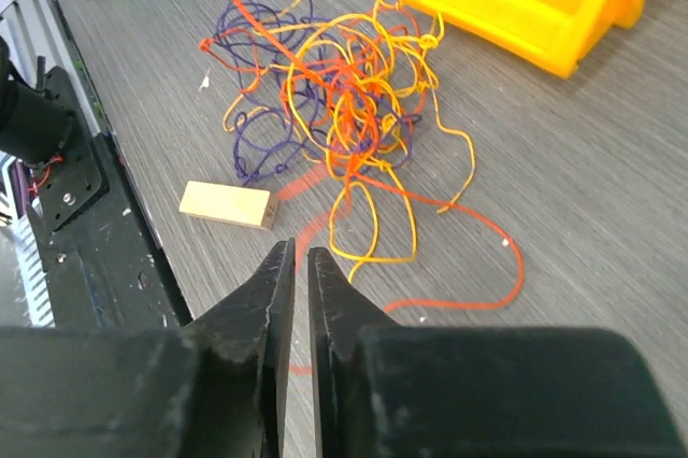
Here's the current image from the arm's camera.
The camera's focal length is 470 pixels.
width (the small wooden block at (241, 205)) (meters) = 0.026
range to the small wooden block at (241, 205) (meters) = 0.322
